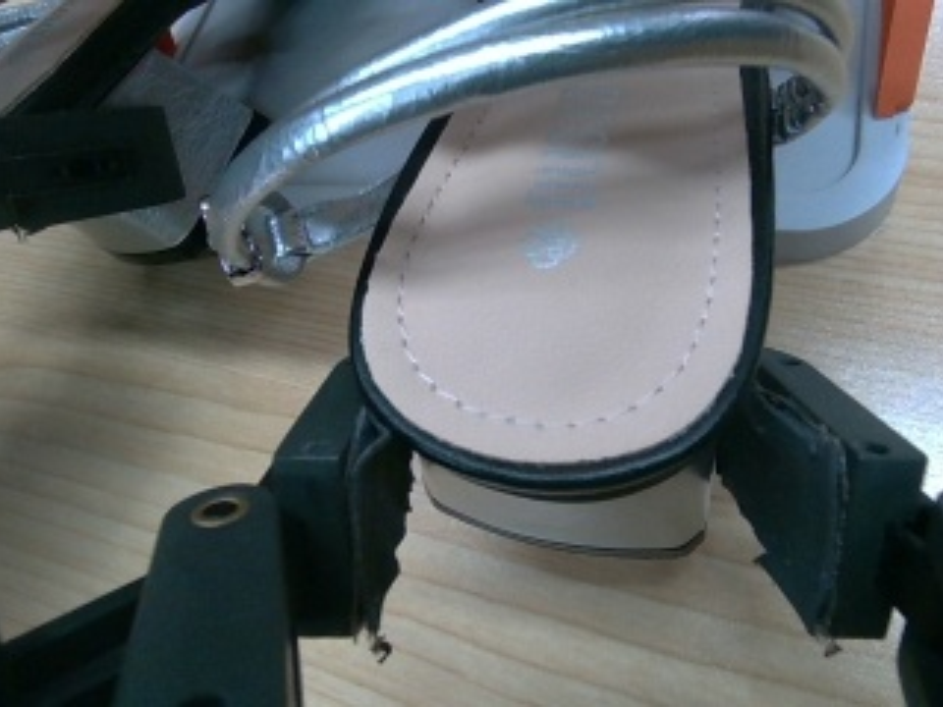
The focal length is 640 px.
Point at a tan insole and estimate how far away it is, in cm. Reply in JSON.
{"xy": [552, 310], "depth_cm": 8.1}
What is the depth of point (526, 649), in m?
0.130
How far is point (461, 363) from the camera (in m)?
0.080
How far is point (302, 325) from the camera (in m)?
0.180
